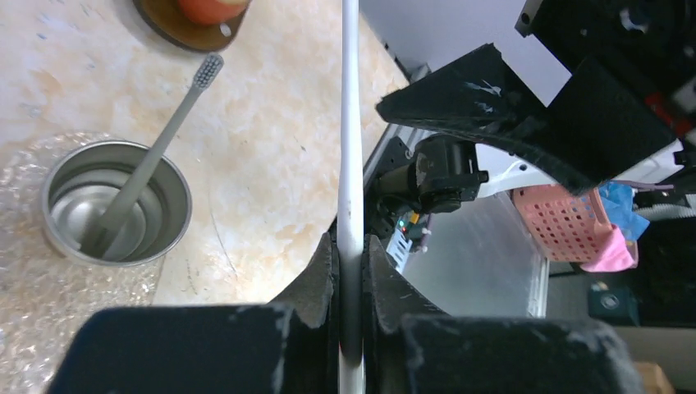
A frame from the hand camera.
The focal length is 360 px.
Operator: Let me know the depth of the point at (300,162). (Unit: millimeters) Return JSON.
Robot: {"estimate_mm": 423}
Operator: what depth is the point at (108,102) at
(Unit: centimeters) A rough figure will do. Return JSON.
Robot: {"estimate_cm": 30}
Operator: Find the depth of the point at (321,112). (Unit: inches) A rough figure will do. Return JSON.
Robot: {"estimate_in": 18}
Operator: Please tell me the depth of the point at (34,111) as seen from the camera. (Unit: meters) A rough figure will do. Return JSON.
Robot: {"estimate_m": 0.26}
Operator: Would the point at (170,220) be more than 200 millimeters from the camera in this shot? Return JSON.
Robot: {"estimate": true}
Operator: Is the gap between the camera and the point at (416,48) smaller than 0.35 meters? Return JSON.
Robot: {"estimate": false}
